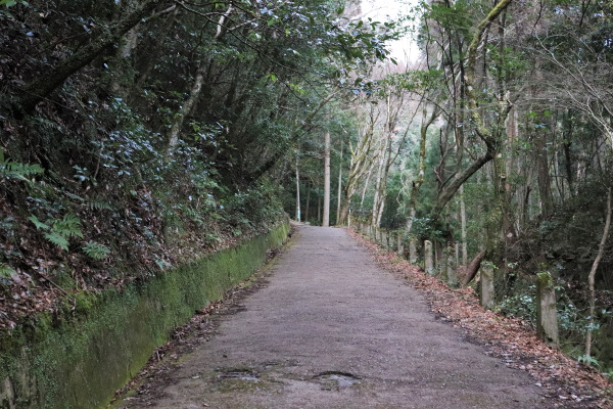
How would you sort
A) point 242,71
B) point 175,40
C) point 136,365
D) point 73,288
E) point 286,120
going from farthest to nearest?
point 286,120, point 242,71, point 175,40, point 136,365, point 73,288

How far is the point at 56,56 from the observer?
20.1ft

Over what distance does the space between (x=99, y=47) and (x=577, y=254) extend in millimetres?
15490

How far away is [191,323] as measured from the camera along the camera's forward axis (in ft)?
24.5

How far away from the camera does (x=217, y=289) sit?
9.41 metres

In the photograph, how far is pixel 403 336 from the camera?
664 centimetres

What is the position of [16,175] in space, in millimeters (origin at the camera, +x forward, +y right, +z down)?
(3848, -2425, -244)

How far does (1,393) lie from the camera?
296 cm

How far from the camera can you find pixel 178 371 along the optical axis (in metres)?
5.34

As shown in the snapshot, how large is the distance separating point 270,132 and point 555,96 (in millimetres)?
8685

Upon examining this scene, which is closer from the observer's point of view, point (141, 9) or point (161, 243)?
point (141, 9)

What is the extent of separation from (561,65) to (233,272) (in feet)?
31.4

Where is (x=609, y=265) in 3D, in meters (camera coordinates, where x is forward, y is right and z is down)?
(13.79, 9.09, 1.82)

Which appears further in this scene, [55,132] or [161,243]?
[161,243]

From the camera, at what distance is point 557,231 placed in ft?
53.3

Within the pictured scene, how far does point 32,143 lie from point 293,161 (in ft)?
67.1

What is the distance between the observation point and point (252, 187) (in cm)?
1673

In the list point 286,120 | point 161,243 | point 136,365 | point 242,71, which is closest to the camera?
point 136,365

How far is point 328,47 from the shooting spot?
7.34 m

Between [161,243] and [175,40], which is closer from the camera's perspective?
[161,243]

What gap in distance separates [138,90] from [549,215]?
1501 centimetres

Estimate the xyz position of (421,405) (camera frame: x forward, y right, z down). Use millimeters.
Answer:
(4285, 1072, 1872)

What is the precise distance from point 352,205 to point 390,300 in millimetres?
40194
